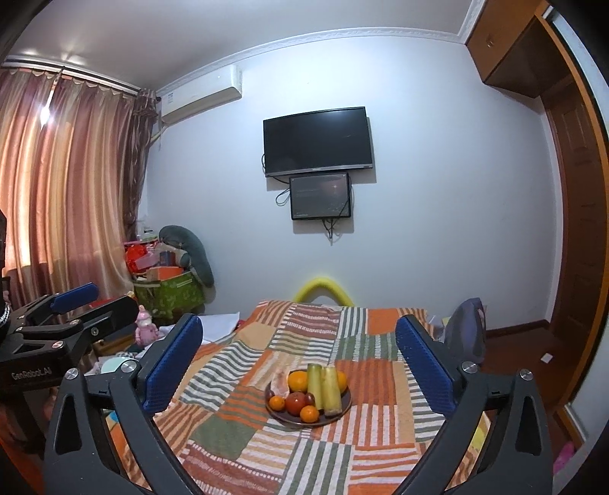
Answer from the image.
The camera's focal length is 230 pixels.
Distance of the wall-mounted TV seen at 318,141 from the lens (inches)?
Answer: 55.9 inches.
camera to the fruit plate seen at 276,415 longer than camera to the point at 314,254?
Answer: No.
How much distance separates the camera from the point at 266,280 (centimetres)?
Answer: 173.5 centimetres.
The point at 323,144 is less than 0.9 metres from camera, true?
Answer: No.
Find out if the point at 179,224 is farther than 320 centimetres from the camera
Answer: No.
